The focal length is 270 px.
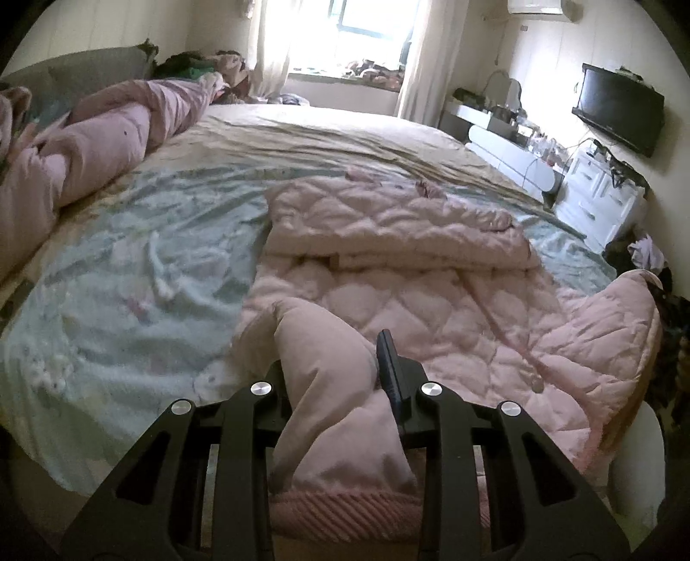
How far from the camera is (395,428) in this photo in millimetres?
68

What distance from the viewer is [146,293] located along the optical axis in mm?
286

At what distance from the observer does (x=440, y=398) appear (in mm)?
71

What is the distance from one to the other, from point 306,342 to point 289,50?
9.204 ft

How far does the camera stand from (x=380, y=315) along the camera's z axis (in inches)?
10.91

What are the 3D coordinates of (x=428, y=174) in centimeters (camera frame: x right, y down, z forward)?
(25.4, -30.3, 73.7)

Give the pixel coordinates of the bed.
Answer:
(108,302)

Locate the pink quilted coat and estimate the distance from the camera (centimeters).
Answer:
(431, 302), 30.6 centimeters

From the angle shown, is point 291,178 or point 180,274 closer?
point 180,274

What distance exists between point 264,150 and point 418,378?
2.653 feet

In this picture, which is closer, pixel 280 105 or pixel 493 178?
pixel 493 178

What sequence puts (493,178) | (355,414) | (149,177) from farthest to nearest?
(493,178) > (149,177) > (355,414)

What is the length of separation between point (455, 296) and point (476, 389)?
144 millimetres

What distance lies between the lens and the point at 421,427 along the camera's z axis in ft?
0.212

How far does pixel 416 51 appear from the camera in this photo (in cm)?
194.8

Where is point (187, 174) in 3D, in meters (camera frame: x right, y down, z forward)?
(-0.400, -0.258, 0.559)

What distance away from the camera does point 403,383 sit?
3.23 inches

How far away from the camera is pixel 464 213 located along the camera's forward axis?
0.438 m

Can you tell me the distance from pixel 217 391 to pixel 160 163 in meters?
0.731
